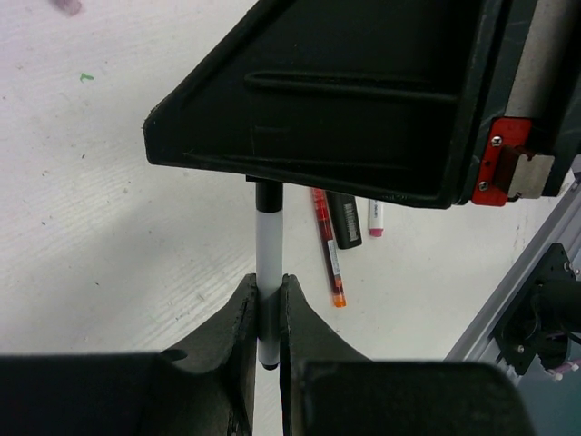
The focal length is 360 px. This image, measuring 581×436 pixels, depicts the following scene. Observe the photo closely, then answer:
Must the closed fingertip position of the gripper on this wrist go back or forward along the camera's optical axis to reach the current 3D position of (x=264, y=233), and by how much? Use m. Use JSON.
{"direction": "back", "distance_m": 0.030}

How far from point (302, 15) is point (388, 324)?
0.309 m

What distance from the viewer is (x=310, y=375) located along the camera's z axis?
0.127 ft

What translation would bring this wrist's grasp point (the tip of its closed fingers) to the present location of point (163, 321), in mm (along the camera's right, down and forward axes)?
(-81, 43, 88)

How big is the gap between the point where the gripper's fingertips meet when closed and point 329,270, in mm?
162

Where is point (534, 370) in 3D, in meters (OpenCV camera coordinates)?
(0.310, 0.194, 0.455)

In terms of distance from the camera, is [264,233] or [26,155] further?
[26,155]

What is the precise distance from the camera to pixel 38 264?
204 millimetres

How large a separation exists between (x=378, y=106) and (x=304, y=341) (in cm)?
5.8

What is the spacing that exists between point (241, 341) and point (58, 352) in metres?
0.182

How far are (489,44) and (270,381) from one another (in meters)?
0.264

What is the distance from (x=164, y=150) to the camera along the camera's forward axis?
99 mm

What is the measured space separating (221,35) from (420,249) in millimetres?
275

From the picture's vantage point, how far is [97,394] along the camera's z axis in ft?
0.103

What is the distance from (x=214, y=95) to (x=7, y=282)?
188 millimetres

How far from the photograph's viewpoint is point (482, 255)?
1.399 feet

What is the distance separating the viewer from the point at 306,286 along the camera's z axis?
296mm

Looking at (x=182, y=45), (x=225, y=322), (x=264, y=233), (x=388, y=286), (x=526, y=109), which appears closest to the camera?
(x=526, y=109)

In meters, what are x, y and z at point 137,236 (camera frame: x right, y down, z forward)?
(-0.105, 0.010, 0.233)

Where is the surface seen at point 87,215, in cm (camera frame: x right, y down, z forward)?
(-13.0, -0.3, 21.9)

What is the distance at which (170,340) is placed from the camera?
237 mm

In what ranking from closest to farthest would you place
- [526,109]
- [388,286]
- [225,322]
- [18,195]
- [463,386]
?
[463,386]
[526,109]
[225,322]
[18,195]
[388,286]

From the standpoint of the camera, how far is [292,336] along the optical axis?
8.5 centimetres

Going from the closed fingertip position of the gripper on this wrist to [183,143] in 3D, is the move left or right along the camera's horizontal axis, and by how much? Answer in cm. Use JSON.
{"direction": "left", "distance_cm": 2.3}

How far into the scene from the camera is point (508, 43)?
67 millimetres

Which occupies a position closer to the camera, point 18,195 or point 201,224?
point 18,195

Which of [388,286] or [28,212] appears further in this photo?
[388,286]
